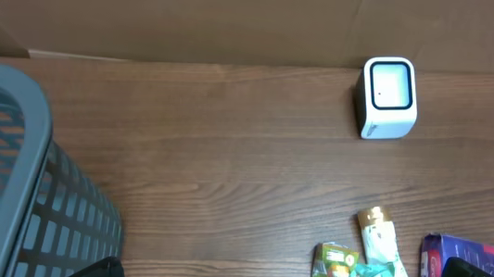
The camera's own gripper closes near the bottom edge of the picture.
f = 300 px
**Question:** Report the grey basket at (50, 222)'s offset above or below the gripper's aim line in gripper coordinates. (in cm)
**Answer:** 8.6cm down

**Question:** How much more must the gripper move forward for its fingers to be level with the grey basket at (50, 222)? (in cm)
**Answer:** 14.2cm

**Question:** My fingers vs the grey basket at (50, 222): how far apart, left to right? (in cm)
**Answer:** 19.9cm left

